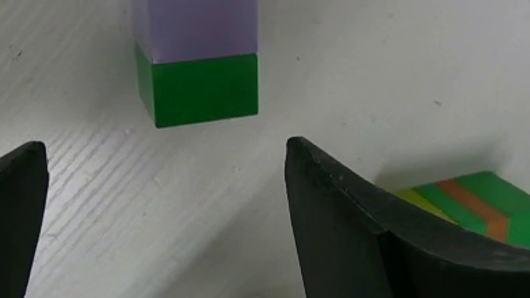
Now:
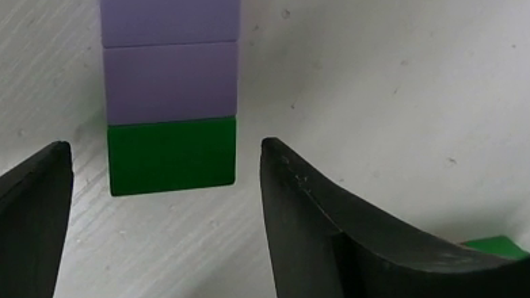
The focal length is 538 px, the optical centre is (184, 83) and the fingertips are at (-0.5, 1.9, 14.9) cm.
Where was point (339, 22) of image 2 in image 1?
out of view
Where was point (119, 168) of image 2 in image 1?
[162, 102]
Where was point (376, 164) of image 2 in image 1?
[372, 108]
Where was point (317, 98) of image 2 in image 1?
[319, 50]
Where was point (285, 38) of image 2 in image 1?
out of view
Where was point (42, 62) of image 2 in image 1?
[83, 26]
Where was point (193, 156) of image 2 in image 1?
[222, 89]
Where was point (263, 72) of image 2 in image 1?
[272, 28]
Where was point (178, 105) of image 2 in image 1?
[210, 44]
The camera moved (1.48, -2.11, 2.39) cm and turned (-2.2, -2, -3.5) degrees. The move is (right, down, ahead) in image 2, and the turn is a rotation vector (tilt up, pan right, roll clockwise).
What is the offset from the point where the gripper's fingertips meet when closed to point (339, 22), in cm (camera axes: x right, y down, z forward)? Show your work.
In image 1: out of view, so can't triangulate
Depth ≈ 16.1 cm
Right of the camera = (x − centre x) × depth ÷ focal length = (339 − 184) × 16.1 ÷ 538 = 4.6 cm
Down from the camera = (y − centre y) × depth ÷ focal length = (22 − 83) × 16.1 ÷ 538 = -1.8 cm
Offset = (right, down, depth) − fingertips = (4.6, -1.8, 16.1) − (-0.5, 1.9, 14.9) = (5.1, -3.7, 1.2) cm
Between the fingers? no
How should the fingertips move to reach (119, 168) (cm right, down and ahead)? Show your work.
In image 1: (162, 102)
Lens distortion: small
Corrected for the turn = (162, 102) rotated by (2.2, 2, 3.5) degrees = (180, 81)
Shift in y = 81 − 168 = -87 px
Pixels from centre = 81 − 83 = -2 px
Depth = (focal length × move down − pixels from centre × move ahead) ÷ shift = (538 × (-2.11) − (-2) × 2.39) ÷ (-87) = (-1135.18 − (-4.78)) ÷ (-87) = -1130.4 ÷ (-87) = 13.0 cm
Right of the camera = (x − centre x) × depth ÷ focal length = (119 − 184) × 13.0 ÷ 538 = -1.6 cm
Down from the camera = (y − centre y) × depth ÷ focal length = (168 − 83) × 13.0 ÷ 538 = 2.1 cm
Offset = (right, down, depth) − fingertips = (-1.6, 2.1, 13.0) − (-0.5, 1.9, 14.9) = (-1.1, 0.2, -1.9) cm
Between the fingers? maybe
